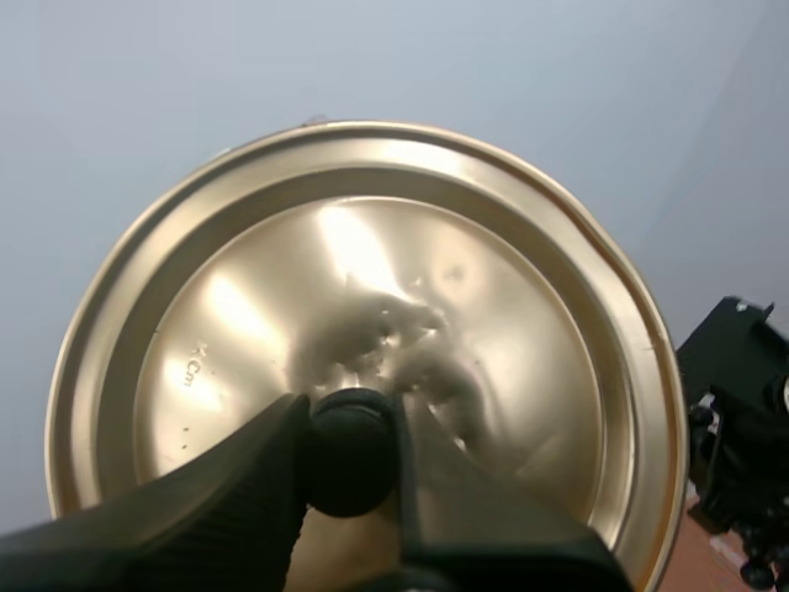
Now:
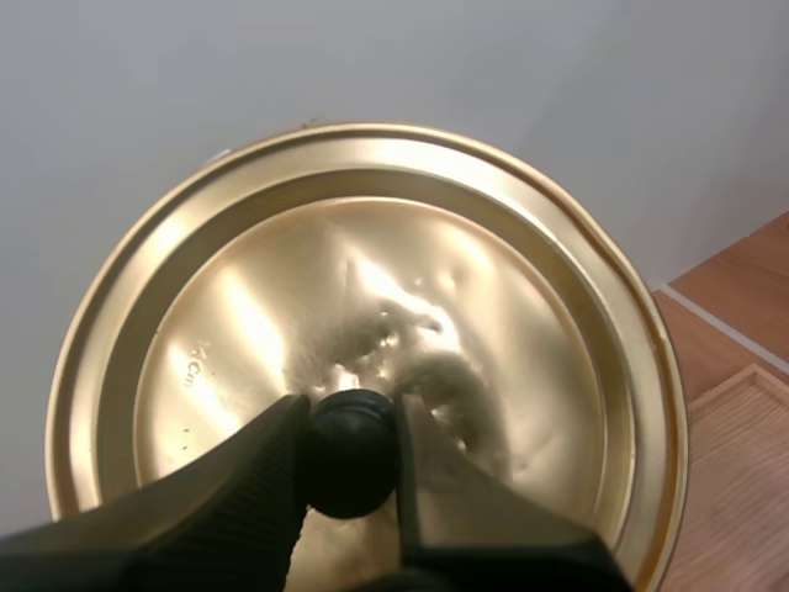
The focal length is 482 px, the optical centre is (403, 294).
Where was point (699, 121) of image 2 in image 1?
[754, 280]
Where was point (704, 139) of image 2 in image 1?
[765, 293]
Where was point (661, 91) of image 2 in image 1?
[708, 263]
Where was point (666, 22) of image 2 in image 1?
[696, 215]
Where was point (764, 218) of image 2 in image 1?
out of view
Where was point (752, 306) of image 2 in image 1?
out of view
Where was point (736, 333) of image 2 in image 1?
out of view
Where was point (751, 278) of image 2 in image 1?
out of view
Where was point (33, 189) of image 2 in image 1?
hidden
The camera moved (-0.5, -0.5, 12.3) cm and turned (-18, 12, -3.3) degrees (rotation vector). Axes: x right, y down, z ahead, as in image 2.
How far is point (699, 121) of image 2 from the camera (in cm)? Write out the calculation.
Same point in image 1: (754, 280)
Lens distortion: small
With the camera's turn undone = (754, 280) rotated by (18, -12, 3.3) degrees = (635, 149)
Shift in x = 635 - 699 = -64 px
Pixels from centre = 635 - 403 = 232 px
Depth = (focal length * move right - pixels from centre * move ahead) / shift = (482 * (-0.5) - 232 * 12.3) / (-64) = (-241 - 2853.6) / (-64) = -3094.6 / (-64) = 48.4 cm
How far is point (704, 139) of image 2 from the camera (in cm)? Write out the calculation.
Same point in image 1: (765, 293)
Lens distortion: small
With the camera's turn undone = (765, 293) rotated by (18, -12, 3.3) degrees = (641, 163)
Shift in x = 641 - 704 = -63 px
Pixels from centre = 641 - 403 = 238 px
Depth = (focal length * move right - pixels from centre * move ahead) / shift = (482 * (-0.5) - 238 * 12.3) / (-63) = (-241 - 2927.4) / (-63) = -3168.4 / (-63) = 50.3 cm
